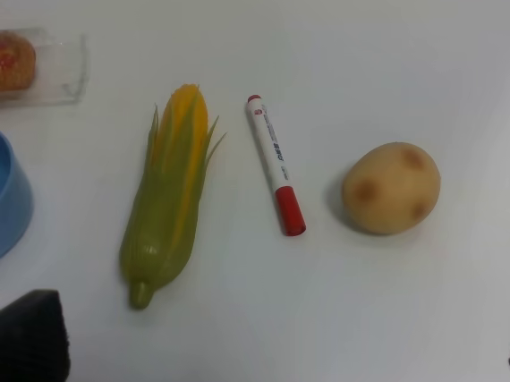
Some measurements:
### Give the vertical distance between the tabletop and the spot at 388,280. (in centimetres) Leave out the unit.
0.0

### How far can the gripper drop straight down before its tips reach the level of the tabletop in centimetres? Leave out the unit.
24.9

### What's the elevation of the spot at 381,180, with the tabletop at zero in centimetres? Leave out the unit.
5.2

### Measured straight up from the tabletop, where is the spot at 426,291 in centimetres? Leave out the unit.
0.0

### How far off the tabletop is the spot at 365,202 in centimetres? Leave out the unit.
4.1

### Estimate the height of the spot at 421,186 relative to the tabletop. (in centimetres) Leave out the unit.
4.8

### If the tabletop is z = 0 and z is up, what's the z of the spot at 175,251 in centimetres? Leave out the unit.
3.1

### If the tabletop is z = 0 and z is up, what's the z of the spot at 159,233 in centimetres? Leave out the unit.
4.2

